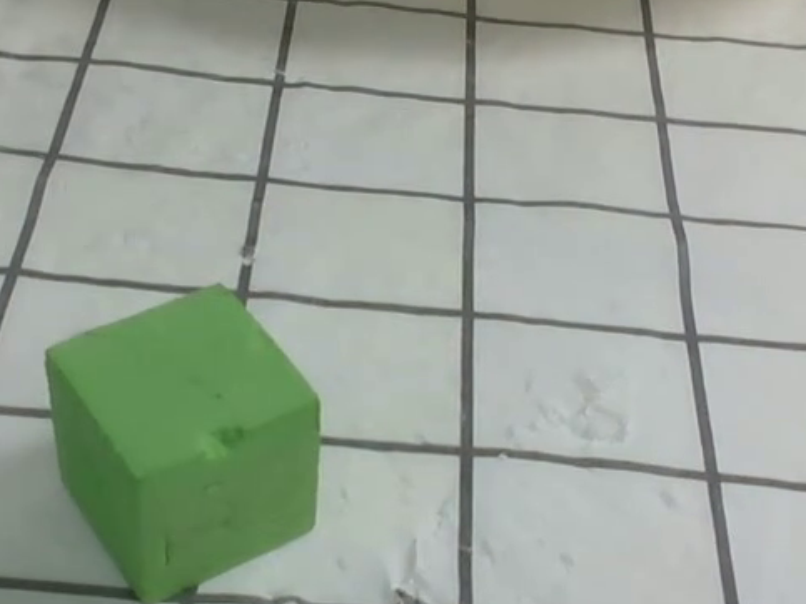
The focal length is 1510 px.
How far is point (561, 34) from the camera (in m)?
0.399
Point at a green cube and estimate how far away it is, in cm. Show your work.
Position in the image: (182, 439)
Endpoints: (129, 317), (250, 559)
Apparent span = √((250 - 129)² + (559 - 317)²) = 271 px
Real span ≈ 4.6 cm
Depth = focal length × real span / apparent span = 1510 × 4.6 / 271 = 25.6 cm
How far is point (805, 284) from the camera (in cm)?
33.1
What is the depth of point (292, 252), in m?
0.327
